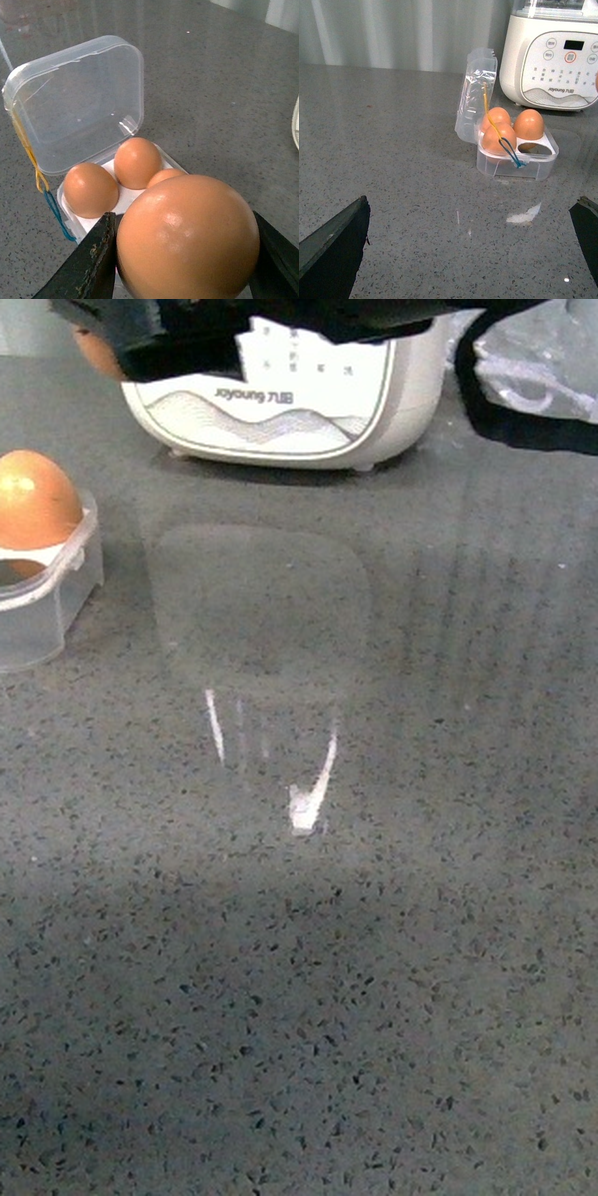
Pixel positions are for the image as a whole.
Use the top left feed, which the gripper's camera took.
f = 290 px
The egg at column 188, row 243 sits 7.4 cm from the camera.
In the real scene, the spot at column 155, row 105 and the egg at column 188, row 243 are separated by 32.0 cm, point to point.
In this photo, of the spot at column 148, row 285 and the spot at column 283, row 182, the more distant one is the spot at column 283, row 182.
